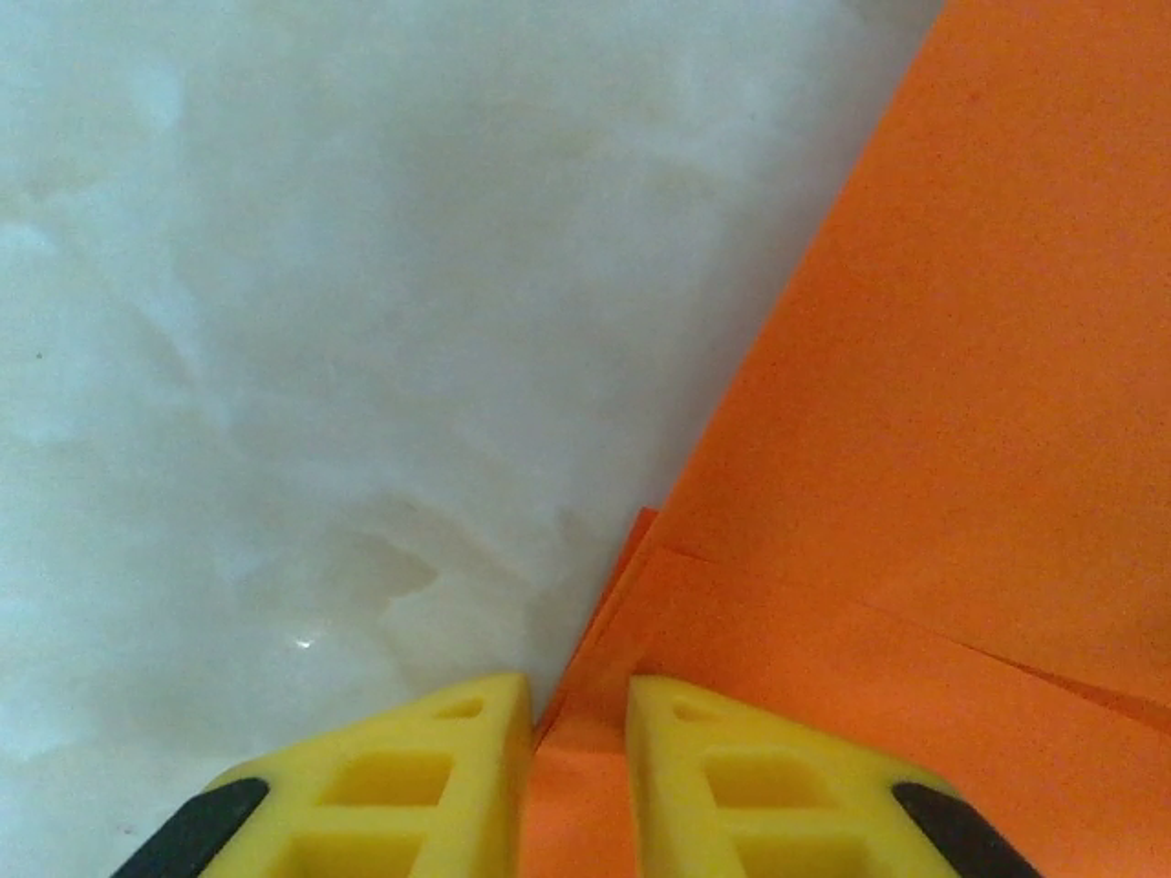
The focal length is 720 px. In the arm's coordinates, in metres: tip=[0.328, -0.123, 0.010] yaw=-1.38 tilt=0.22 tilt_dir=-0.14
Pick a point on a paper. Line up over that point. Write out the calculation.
Paper: at (952, 366)
Going straight down, the gripper lands at: (579, 707)
Gap right in the picture ≈ 0.041 m
Gap up in the picture ≈ 0.045 m
Picture right, in the arm's axes = (cos(yaw), sin(yaw)) = (cos(-1.38), sin(-1.38)) = (0.190, -0.982)
Picture up, in the arm's axes = (-sin(yaw), cos(yaw)) = (0.982, 0.190)
Move = gap right × picture right + gap up × picture up = 0.041 × (0.190, -0.982) + 0.045 × (0.982, 0.190) = (0.052, -0.032) m
New position = tip + move = (0.328, -0.123) + (0.052, -0.032) = (0.380, -0.155) m
Length of the move = √(0.052² + (-0.032)²) = 0.061 m
Lined up already (within 0.02 m)? 0.061 ≥ 0.02, so no
